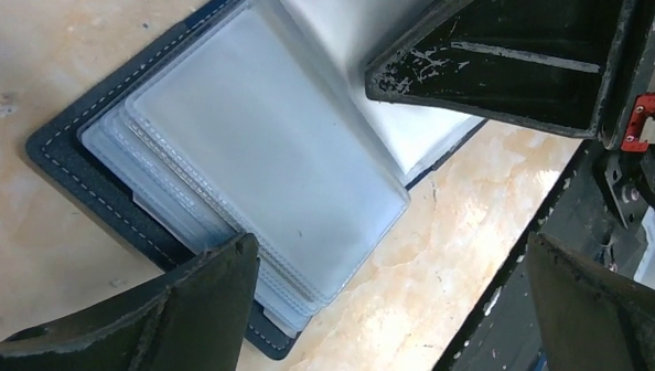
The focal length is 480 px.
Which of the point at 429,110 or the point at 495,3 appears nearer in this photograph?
the point at 495,3

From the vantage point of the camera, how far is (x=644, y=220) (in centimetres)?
33.8

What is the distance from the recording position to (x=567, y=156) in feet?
0.926

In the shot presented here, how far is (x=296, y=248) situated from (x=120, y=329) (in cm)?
8.6

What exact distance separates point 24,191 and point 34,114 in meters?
0.021

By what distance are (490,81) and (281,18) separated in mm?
72

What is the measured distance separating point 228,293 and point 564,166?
233mm

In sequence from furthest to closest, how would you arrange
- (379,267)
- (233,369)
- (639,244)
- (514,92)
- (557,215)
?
(639,244), (557,215), (379,267), (514,92), (233,369)

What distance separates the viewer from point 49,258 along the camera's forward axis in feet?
0.457

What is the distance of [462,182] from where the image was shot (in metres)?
0.230

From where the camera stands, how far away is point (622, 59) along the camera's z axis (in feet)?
0.409

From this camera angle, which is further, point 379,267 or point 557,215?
point 557,215

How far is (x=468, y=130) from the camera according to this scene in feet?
0.719

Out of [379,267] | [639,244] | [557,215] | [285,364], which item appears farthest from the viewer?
[639,244]

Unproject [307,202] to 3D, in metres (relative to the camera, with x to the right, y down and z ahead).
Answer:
(-0.006, 0.006, 0.167)

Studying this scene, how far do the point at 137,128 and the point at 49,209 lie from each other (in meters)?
0.032

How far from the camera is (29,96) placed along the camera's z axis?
0.135 meters

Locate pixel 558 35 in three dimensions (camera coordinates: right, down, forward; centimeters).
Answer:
(7.2, -4.7, 14.0)

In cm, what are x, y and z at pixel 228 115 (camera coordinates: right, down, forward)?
(-2.9, -2.1, 15.0)

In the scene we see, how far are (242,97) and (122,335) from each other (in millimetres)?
87

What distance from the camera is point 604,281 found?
0.096m

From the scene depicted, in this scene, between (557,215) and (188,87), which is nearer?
(188,87)

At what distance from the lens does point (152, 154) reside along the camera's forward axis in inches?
5.55
